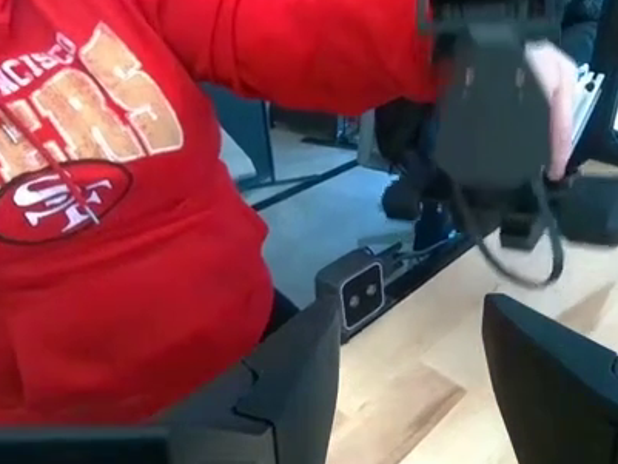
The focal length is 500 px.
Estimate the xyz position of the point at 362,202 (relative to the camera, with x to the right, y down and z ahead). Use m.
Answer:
(0.246, -0.131, 2.205)

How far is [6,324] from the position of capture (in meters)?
0.370

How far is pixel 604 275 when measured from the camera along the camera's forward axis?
0.406m

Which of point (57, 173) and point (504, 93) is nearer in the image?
point (504, 93)

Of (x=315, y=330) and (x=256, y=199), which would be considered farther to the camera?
(x=256, y=199)

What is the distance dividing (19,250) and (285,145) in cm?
254.9

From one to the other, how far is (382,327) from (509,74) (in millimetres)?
228

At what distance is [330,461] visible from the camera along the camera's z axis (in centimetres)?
29.0

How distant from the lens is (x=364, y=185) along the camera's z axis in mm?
2334

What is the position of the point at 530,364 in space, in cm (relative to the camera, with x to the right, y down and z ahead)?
(3.6, 2.2, 7.8)

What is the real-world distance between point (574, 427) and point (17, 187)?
36.8 cm

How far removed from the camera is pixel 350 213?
7.015 ft

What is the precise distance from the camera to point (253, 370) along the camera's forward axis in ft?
0.236

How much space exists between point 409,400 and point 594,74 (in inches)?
18.26

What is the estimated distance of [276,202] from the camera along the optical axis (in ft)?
7.510

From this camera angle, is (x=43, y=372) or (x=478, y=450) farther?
(x=43, y=372)

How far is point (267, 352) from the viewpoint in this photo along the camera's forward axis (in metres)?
0.078
